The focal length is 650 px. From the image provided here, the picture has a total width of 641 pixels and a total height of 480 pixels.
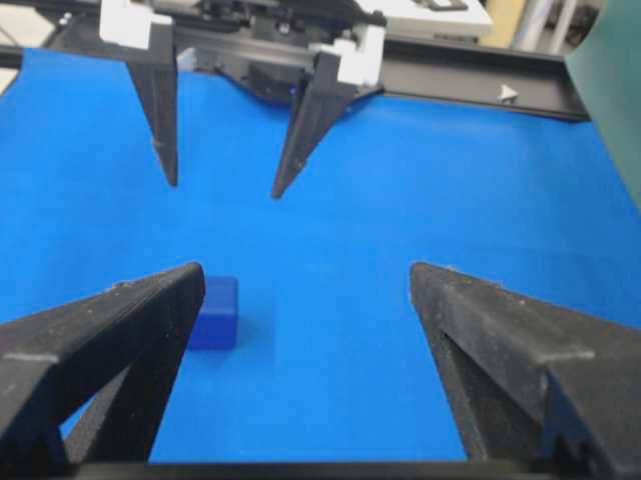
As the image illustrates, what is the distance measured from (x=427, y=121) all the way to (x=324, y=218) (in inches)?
8.95

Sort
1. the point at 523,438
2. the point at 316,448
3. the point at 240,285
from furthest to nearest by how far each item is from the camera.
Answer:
the point at 240,285 > the point at 316,448 > the point at 523,438

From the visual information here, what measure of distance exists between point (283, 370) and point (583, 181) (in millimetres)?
424

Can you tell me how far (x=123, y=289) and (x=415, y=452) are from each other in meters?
0.350

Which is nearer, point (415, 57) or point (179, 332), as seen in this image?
point (179, 332)

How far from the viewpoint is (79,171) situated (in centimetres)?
59.9

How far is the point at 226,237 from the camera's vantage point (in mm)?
563

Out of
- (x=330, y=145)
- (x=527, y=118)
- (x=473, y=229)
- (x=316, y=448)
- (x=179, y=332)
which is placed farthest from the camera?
(x=527, y=118)

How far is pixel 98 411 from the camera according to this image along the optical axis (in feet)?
0.404

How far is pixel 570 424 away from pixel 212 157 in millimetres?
587

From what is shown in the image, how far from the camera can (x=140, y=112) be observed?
684mm

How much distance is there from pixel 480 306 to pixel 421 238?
486mm

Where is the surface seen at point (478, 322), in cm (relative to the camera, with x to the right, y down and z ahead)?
(2.9, 1.3, 11.8)

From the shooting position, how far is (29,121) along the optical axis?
644 mm

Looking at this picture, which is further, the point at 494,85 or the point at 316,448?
the point at 494,85

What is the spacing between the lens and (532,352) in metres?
0.099

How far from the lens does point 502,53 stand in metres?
0.885

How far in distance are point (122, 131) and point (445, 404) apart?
41.3 centimetres

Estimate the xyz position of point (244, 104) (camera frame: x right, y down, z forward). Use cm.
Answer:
(-8.0, -16.1, 72.7)

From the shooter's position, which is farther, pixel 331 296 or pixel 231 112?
pixel 231 112

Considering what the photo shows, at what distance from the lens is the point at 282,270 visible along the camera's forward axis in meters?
0.544

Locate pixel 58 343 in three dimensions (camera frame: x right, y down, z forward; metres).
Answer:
(-0.038, 0.014, 0.096)

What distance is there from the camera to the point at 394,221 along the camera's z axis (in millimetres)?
613
